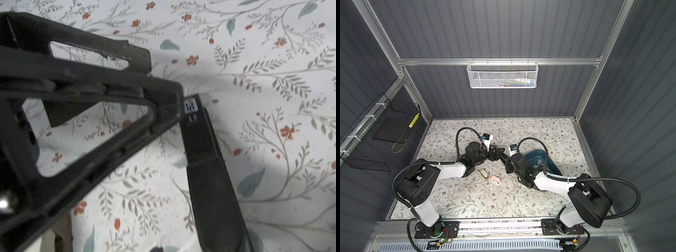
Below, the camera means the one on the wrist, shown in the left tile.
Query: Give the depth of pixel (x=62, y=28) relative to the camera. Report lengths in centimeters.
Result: 14.5cm
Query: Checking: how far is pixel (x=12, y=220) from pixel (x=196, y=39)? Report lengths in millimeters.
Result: 283mm
